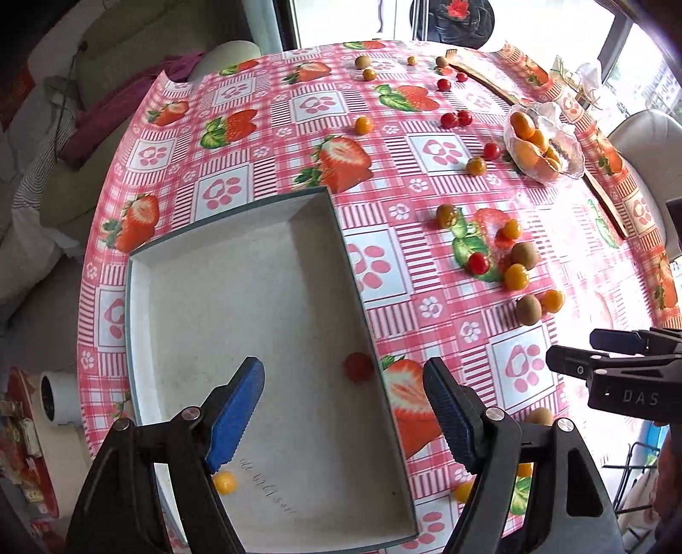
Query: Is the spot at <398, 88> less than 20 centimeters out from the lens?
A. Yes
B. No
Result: B
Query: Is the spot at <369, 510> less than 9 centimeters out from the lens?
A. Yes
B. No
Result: B
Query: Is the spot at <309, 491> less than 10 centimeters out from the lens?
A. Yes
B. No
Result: B
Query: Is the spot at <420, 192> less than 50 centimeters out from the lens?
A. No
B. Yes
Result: B
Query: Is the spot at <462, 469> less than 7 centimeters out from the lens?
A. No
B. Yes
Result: A
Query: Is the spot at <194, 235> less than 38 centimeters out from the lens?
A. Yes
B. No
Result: A
